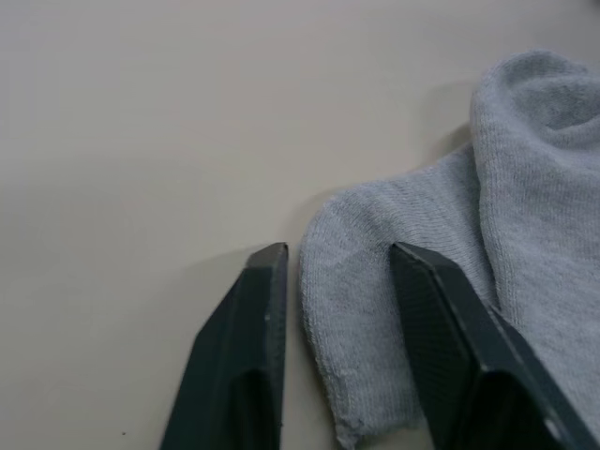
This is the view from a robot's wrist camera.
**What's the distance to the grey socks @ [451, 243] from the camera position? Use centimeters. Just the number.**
10.5

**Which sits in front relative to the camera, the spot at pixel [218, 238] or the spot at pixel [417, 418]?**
spot at pixel [417, 418]

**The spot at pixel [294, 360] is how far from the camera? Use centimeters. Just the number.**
8.8

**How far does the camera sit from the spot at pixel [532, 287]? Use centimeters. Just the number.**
9.7

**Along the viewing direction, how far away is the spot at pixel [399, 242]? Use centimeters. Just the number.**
9.8

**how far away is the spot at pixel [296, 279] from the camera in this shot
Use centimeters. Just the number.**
9.7

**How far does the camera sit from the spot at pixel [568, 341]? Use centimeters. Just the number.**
9.2

